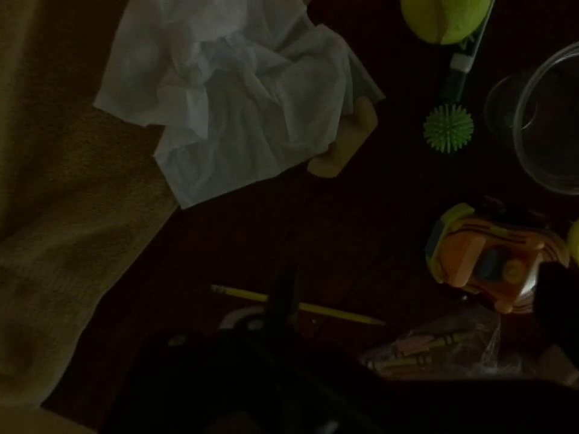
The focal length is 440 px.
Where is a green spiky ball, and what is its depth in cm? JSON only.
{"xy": [449, 127], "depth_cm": 35.3}
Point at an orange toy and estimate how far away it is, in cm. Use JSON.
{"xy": [487, 255], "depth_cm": 35.6}
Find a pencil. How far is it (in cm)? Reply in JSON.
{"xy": [221, 290], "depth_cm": 41.2}
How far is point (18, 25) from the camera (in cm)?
31.0
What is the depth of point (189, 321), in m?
0.422
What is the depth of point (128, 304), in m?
0.412
